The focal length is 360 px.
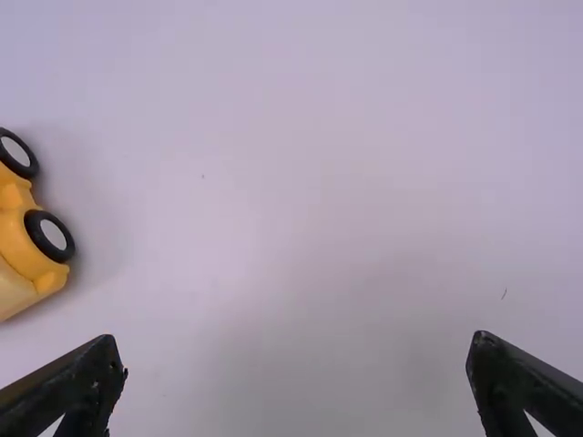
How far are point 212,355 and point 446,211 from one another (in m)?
0.136

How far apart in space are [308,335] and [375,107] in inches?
4.87

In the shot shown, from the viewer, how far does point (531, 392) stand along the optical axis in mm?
70

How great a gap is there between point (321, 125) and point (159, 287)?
0.384 ft

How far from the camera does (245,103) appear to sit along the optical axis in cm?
19.3

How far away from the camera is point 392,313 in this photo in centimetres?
17.2

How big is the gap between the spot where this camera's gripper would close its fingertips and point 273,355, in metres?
0.079

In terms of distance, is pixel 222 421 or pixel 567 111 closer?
pixel 222 421

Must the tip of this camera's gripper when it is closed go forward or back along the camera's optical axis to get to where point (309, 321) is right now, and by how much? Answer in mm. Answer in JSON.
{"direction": "forward", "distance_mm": 77}

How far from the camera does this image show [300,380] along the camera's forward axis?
16.6 cm

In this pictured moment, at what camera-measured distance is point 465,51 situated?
19.9cm

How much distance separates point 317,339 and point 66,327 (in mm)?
121

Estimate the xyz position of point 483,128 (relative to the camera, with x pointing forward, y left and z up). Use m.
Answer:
(0.190, -0.102, 0.050)

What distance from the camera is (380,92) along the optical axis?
194mm

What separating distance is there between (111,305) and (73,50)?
145 mm

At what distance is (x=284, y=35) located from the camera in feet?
0.661

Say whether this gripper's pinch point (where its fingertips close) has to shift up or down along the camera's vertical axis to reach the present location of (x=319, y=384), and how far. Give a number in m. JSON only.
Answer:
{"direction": "down", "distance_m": 0.041}

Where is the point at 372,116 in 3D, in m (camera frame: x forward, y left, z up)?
(0.192, -0.043, 0.057)

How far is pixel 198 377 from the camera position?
167 millimetres

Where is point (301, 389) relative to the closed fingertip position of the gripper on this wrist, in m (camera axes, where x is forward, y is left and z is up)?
(0.071, -0.003, -0.043)

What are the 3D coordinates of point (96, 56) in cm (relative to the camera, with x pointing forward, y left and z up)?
(20.0, 11.1, 9.4)

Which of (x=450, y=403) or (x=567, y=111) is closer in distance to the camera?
(x=450, y=403)

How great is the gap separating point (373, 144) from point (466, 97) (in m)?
0.059

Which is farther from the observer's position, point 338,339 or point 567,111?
point 567,111

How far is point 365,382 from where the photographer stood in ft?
0.545
